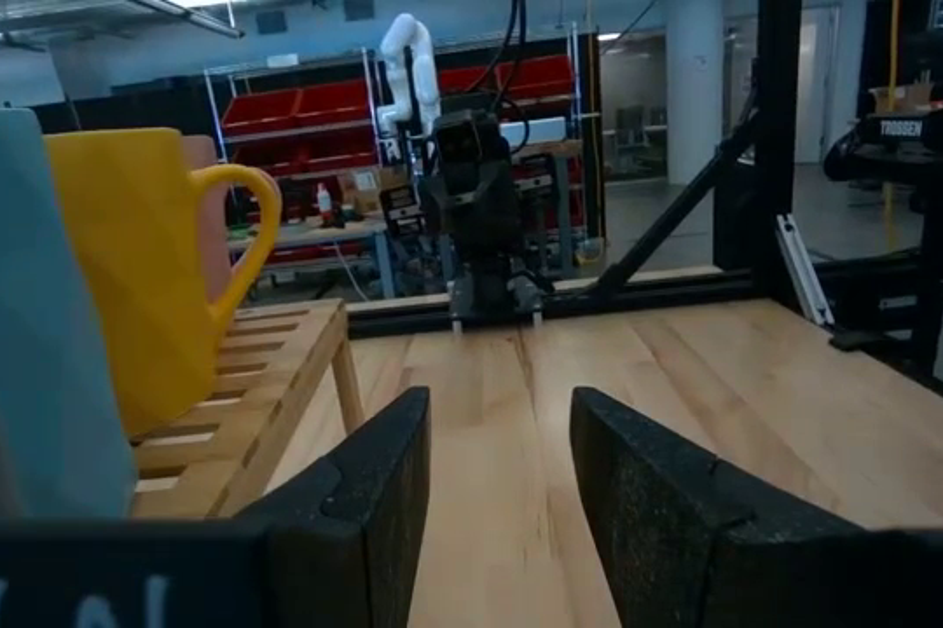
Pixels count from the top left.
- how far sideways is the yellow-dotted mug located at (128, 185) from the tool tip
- 4.4 in left
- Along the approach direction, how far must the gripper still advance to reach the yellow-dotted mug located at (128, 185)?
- ~3.1 in
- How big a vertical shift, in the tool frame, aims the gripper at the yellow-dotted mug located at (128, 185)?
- 1.4 in up
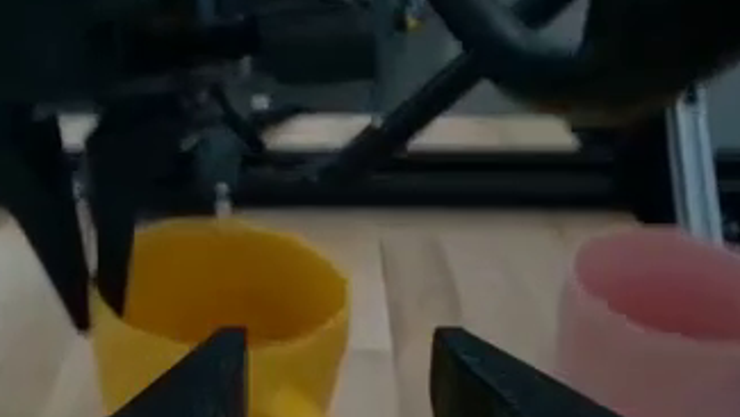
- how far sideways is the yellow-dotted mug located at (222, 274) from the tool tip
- 1.4 in left
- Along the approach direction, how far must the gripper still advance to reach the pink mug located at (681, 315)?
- ~8.3 in
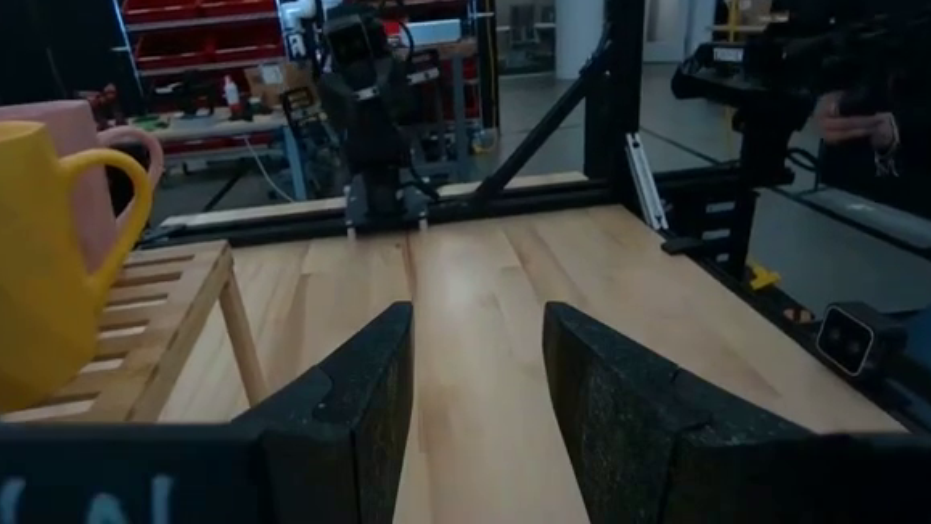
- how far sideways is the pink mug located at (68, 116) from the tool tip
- 7.8 in left
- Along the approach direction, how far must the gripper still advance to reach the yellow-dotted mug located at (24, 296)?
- ~2.9 in
